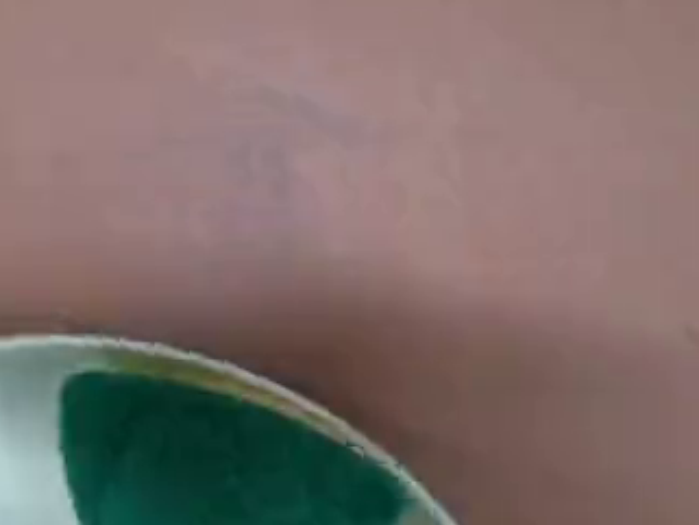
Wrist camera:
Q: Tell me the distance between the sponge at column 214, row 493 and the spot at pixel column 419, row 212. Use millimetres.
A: About 70 mm.
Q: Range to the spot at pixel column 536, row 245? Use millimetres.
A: About 169 mm.
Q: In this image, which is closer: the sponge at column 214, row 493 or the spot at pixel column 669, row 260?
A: The sponge at column 214, row 493.
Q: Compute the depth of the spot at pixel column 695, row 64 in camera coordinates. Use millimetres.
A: About 170 mm.
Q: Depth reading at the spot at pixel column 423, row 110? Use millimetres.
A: About 168 mm.
